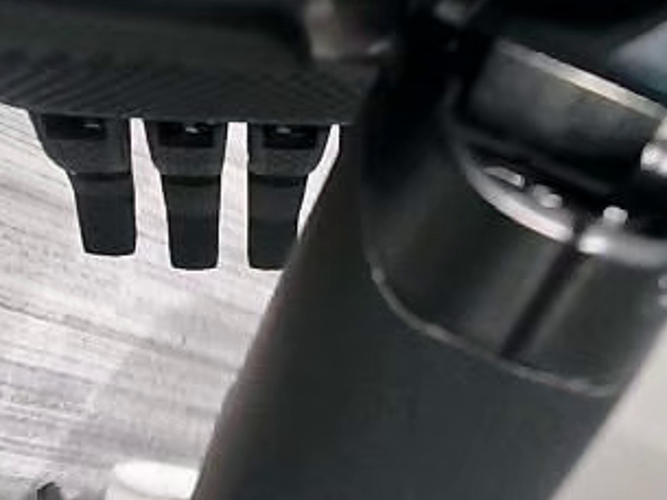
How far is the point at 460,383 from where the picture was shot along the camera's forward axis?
0.05 meters

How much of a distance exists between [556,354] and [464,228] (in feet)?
0.04

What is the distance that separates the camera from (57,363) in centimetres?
61.8

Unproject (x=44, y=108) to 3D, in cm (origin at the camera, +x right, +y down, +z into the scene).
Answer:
(-3.1, -1.5, 7.2)

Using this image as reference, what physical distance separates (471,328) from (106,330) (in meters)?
0.66

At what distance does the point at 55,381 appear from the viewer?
2.010 ft

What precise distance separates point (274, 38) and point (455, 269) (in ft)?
0.08

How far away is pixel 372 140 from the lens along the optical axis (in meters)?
0.05

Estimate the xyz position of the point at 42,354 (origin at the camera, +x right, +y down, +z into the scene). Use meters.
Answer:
(-0.283, 0.101, 0.609)

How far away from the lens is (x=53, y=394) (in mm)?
609

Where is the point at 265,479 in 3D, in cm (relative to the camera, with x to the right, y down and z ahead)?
(-0.6, 2.0, 5.6)

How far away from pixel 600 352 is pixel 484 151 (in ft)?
0.06

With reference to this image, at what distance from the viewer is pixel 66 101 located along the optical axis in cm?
7.0

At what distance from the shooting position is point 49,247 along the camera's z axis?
635mm

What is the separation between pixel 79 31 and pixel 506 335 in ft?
0.13

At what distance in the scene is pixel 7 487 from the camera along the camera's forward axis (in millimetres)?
564

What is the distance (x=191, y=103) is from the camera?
0.07 metres
